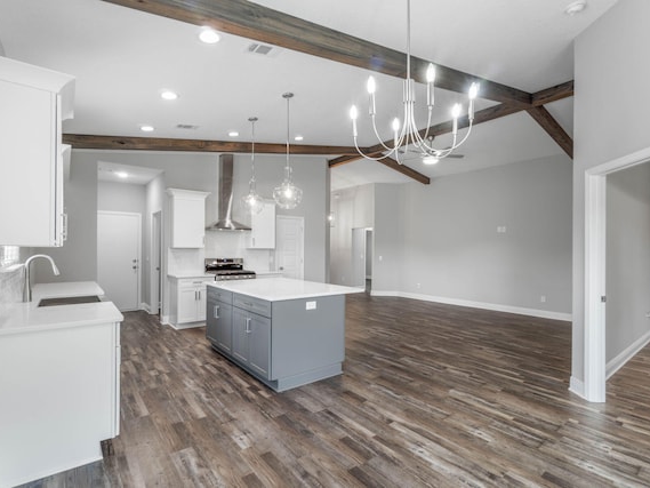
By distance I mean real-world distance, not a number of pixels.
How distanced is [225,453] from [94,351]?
1.06 meters

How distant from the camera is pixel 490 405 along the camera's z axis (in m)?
3.14

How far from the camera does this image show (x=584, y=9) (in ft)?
9.28

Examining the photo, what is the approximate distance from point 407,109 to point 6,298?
3.12 metres

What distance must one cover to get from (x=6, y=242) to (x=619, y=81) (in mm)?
4278

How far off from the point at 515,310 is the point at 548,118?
13.1 feet

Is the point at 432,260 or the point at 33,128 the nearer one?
the point at 33,128

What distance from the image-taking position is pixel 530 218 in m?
7.17

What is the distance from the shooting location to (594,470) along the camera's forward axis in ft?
7.27

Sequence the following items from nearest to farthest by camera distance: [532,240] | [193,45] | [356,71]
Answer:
[193,45]
[356,71]
[532,240]

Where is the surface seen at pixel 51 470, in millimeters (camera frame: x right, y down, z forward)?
(-1615, 1339, 2220)

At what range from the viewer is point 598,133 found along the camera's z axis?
307cm

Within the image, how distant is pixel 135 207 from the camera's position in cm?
773

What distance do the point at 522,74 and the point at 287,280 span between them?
362cm

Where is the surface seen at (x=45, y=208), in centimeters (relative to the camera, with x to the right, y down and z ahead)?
(-160, -20, 215)

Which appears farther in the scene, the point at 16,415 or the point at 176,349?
the point at 176,349

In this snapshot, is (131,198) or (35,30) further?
(131,198)

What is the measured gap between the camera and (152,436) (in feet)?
8.76

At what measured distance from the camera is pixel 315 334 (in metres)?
3.72

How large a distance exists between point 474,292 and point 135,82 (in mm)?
7337

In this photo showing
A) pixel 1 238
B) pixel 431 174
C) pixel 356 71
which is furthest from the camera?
pixel 431 174

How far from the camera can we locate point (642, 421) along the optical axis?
283cm

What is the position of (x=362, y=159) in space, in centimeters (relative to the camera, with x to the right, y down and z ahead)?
(88, -196, 858)
